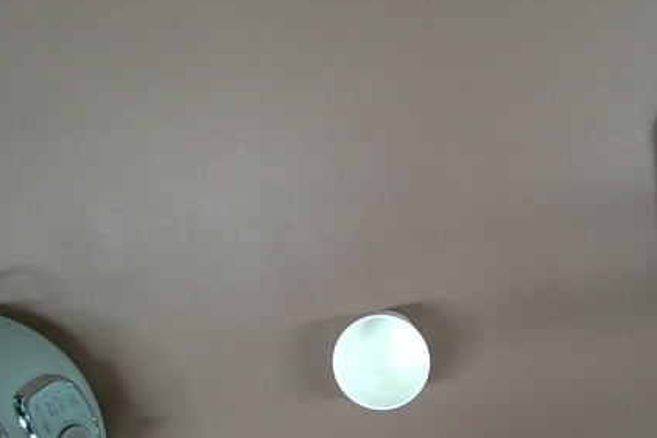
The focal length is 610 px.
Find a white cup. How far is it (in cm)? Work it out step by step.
Position in the image: (380, 353)
Edges: (381, 312), (381, 409)
Size in the image = 409 − 312 = 97 px
Real size ≈ 7.7 cm
Distance from the camera = focal length × real size / size in the image = 610 × 7.7 / 97 = 48.4 cm
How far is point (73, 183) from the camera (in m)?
0.543
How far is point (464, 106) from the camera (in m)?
0.534
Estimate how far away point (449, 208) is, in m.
0.545
